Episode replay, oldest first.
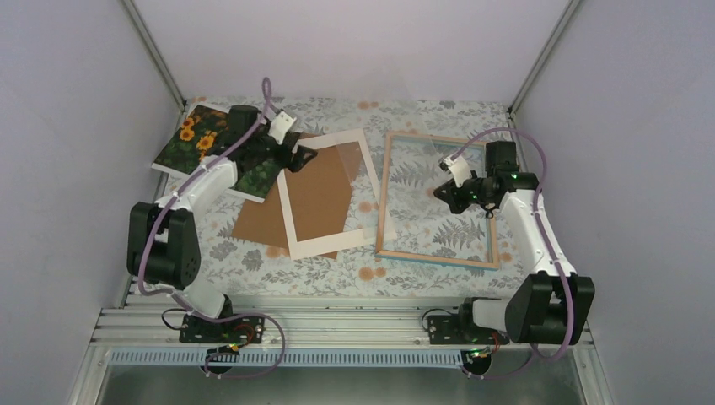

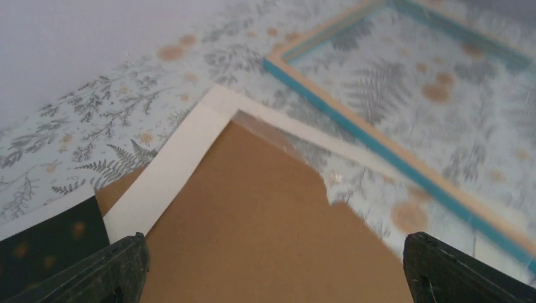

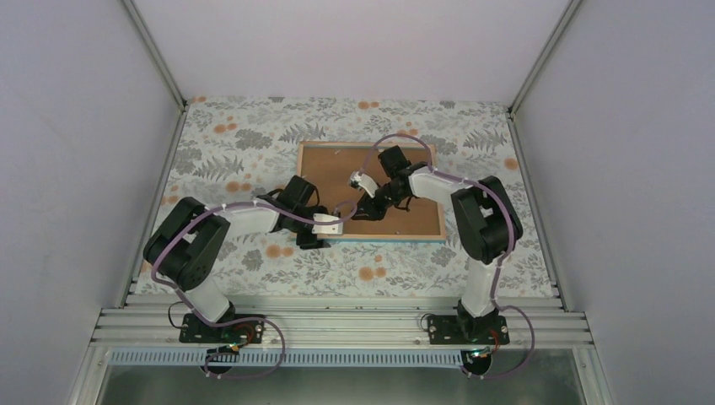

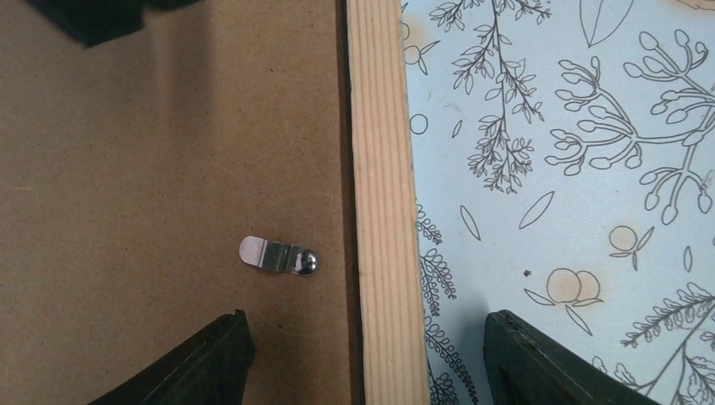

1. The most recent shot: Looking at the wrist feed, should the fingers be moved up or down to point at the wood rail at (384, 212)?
up
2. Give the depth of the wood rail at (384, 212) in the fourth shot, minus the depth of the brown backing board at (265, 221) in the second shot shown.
-19.1 cm
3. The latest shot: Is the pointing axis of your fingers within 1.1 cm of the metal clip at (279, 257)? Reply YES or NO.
NO
